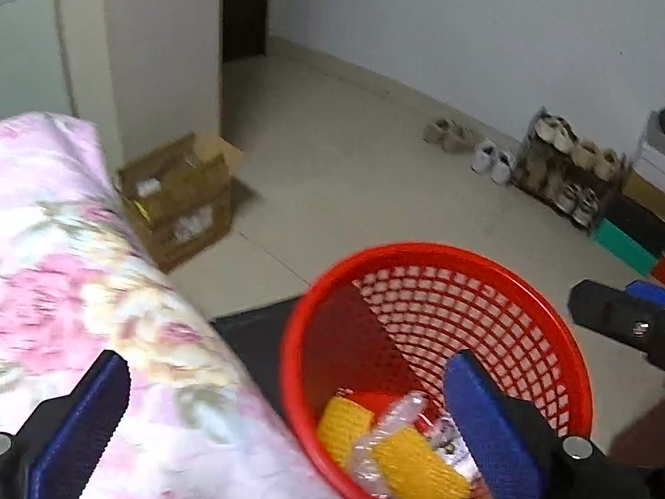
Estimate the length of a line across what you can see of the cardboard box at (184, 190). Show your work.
Real size ≈ 30.3 cm
Opposite edges: (160, 147), (215, 244)
Size in pixels = √((215 - 160)² + (244 - 147)²) = 112 px
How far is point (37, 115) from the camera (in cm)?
39.0
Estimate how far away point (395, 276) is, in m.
0.311
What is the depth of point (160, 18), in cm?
87.3
